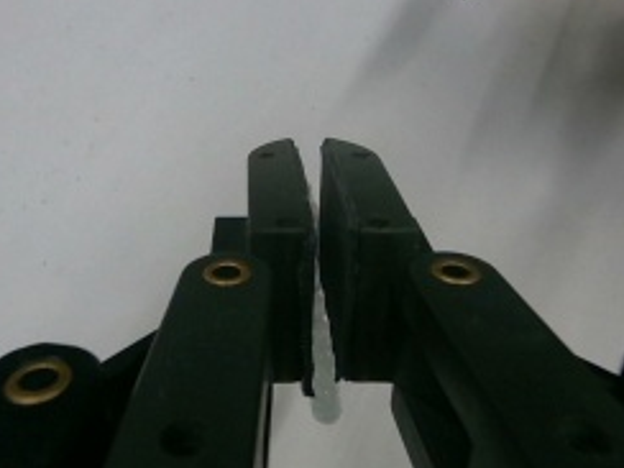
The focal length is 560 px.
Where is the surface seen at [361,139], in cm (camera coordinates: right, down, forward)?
(2.0, -4.0, 23.5)

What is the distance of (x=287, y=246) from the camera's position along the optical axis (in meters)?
0.083

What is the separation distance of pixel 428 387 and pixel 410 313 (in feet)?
0.034

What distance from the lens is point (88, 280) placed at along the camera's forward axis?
19.8 centimetres

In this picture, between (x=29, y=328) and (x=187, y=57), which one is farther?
(x=187, y=57)

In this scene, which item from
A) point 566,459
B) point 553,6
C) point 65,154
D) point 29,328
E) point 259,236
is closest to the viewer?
point 566,459

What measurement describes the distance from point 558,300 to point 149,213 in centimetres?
15.6

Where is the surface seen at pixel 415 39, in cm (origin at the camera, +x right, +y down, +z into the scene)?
(4.8, -9.2, 26.2)

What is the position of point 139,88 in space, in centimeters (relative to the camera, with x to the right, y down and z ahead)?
(-7.7, -6.5, 23.9)

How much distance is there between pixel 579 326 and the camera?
206mm

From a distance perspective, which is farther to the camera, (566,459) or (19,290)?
(19,290)

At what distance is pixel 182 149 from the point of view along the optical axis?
0.226 m

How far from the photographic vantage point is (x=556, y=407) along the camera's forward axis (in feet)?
0.188

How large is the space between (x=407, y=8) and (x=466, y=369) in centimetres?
24.5

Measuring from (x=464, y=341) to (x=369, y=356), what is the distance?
2.6cm

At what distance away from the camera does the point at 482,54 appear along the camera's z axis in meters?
0.260

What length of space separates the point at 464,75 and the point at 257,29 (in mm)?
98

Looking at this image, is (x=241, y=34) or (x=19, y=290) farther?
(x=241, y=34)

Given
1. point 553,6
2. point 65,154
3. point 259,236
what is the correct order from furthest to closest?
point 553,6 → point 65,154 → point 259,236

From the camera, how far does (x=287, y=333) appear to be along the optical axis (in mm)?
87

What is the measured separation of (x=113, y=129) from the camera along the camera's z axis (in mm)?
228

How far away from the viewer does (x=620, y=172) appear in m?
0.236

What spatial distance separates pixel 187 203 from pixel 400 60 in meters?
0.119
